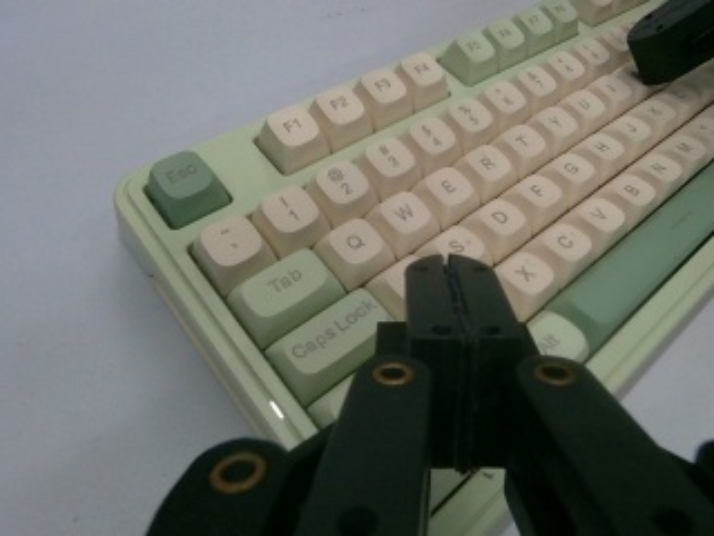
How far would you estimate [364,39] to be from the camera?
259 millimetres

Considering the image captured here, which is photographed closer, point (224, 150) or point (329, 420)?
point (329, 420)

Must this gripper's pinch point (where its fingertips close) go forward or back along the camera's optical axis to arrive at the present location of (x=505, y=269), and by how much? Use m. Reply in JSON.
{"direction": "forward", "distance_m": 0.026}

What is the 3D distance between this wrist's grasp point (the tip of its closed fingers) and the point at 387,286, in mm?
23

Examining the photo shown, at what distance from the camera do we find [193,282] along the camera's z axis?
0.136 meters

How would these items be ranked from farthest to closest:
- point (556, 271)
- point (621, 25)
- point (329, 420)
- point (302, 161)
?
1. point (621, 25)
2. point (302, 161)
3. point (556, 271)
4. point (329, 420)

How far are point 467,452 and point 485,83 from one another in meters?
0.161

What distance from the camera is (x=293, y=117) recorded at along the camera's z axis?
0.525 ft

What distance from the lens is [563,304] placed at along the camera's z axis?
134mm

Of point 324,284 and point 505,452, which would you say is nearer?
point 505,452

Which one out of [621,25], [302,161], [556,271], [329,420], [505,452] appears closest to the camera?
[505,452]

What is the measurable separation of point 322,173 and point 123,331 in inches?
3.15

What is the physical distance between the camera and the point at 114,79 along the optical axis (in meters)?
0.232

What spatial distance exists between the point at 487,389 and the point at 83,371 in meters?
0.128

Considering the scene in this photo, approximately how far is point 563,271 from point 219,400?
10.8 cm

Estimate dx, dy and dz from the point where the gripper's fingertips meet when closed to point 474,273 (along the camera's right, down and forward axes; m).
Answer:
(0.003, -0.007, -0.025)

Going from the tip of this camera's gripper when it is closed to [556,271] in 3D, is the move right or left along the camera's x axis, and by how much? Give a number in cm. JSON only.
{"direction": "right", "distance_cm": 4.1}

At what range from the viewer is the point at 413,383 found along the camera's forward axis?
0.065 m

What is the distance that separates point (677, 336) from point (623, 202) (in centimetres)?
5.1

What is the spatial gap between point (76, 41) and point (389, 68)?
0.550 feet

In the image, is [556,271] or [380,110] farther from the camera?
[380,110]

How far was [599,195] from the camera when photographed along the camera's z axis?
0.524 ft

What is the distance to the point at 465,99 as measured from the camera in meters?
0.174

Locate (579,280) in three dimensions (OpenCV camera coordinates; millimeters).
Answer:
(68, 4, 142)

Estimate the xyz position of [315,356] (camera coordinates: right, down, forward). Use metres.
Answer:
(-0.010, 0.022, 0.121)

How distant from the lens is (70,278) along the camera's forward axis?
0.169 meters

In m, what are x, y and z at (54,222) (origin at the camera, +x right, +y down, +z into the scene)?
(-0.108, -0.017, 0.183)
